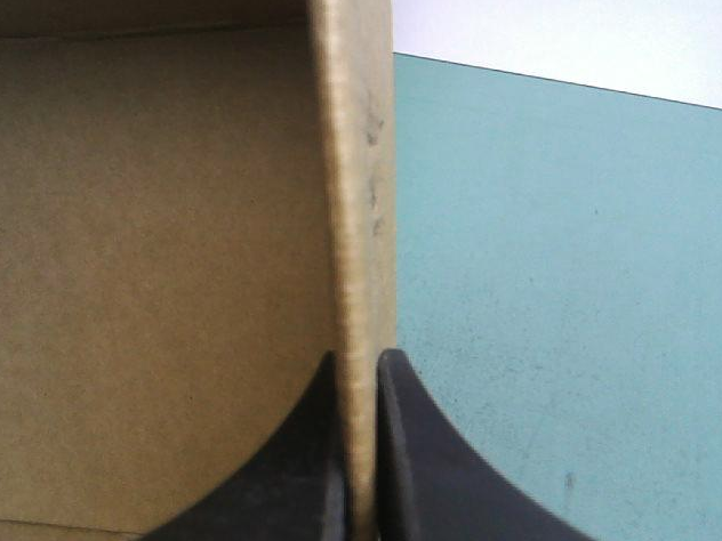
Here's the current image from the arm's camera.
In this image, the depth of pixel 598,120 is roughly 52 centimetres.
From the viewpoint of this photo, pixel 483,207 is 48 centimetres away.
A straight line from pixel 529,253 to pixel 598,120 would be 16 centimetres long.
Checking pixel 561,166 against pixel 361,478, the farther from the camera turns out to be pixel 561,166.
Pixel 529,253 has a depth from the camera of 46 centimetres.
